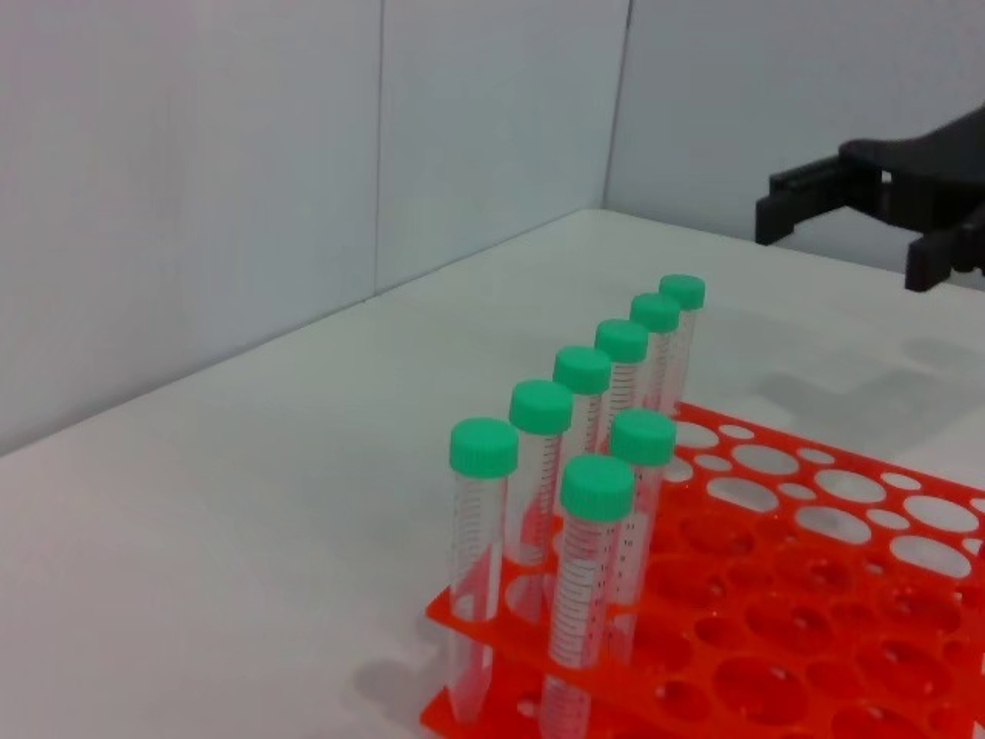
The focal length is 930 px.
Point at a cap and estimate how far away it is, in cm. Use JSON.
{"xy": [596, 484], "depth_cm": 26.6}
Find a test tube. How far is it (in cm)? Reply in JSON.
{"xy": [484, 442], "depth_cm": 28.0}
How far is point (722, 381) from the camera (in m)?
0.625
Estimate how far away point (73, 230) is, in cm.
47.3
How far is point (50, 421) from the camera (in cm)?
49.5
